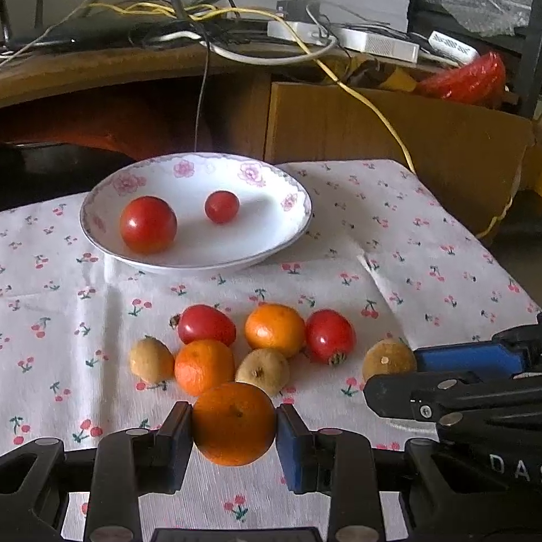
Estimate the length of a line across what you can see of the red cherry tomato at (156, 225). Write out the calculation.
True size ≈ 4.1 cm
Edge pixels: (119, 225), (177, 225)
Size in the image = 177 - 119 = 58 px
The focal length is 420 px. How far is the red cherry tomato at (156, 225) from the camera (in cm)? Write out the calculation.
Depth = focal length · true size / size in the image = 420 · 4.1 / 58 = 29.7 cm
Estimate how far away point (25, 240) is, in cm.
32.8
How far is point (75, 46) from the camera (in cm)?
38.6
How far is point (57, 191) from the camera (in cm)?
44.0
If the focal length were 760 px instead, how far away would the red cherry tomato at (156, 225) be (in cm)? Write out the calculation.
Depth = focal length · true size / size in the image = 760 · 4.1 / 58 = 53.7 cm
